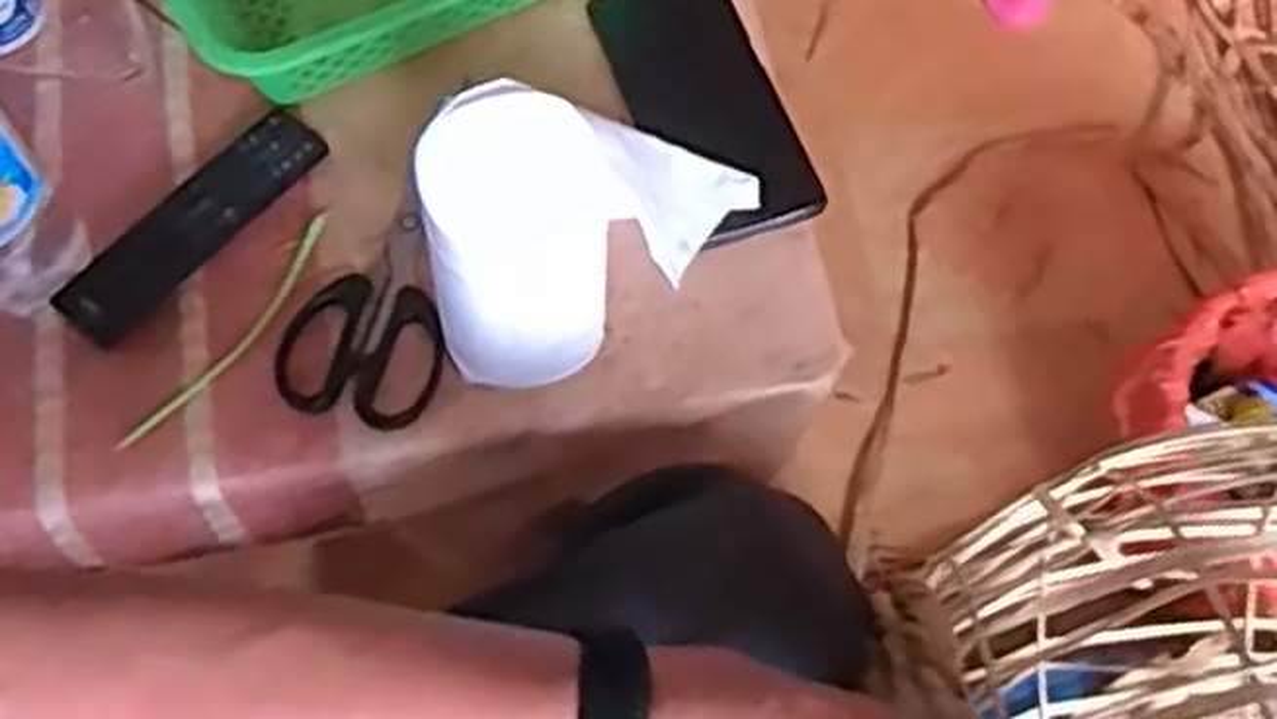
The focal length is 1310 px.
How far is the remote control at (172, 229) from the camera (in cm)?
63.5
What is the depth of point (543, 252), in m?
0.542
